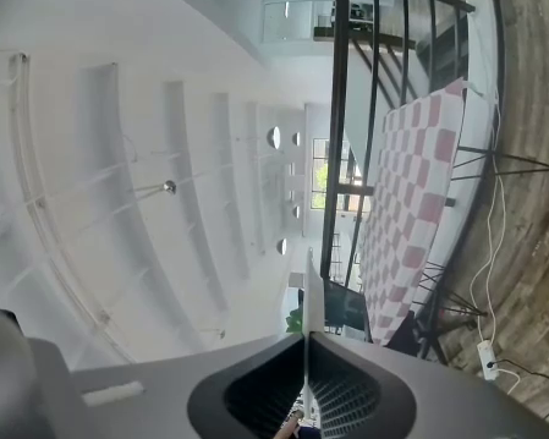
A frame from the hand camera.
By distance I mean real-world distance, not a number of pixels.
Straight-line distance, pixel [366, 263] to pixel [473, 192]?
874 millimetres
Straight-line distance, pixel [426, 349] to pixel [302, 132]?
7080 millimetres
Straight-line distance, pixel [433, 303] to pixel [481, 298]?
380 millimetres
